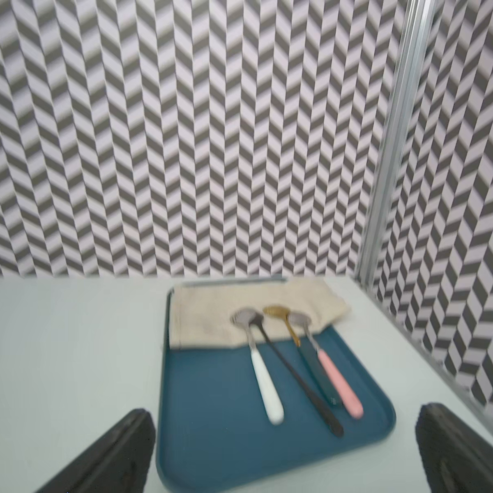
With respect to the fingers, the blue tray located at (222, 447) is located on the left.
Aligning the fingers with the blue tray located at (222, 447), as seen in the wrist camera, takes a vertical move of 15.8 cm down.
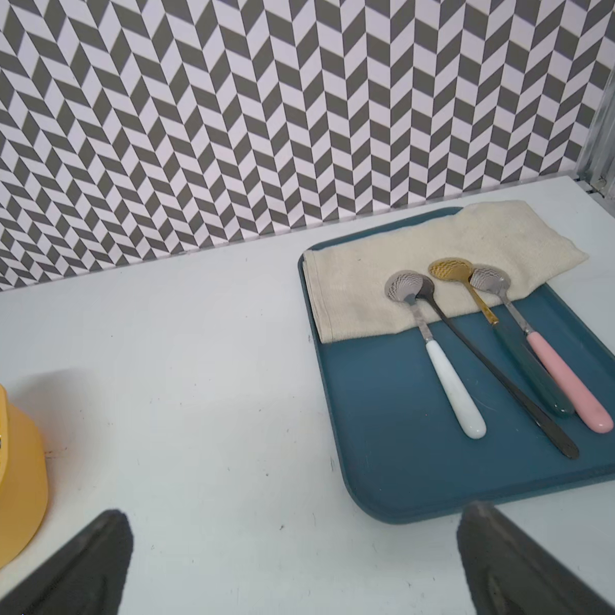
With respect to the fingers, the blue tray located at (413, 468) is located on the right.
